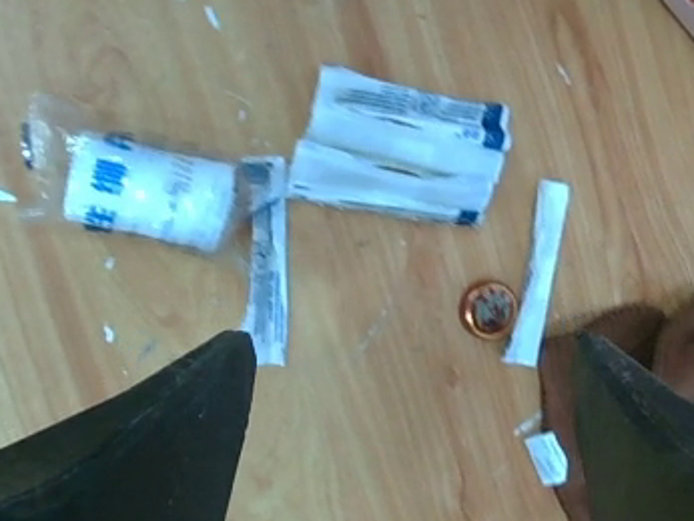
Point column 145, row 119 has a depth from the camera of 11.9 inches.
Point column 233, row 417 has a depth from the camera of 5.6 inches.
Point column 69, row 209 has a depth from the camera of 10.8 inches.
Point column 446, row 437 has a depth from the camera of 13.5 inches.
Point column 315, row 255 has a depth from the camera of 12.6 inches.
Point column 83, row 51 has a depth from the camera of 11.6 inches.
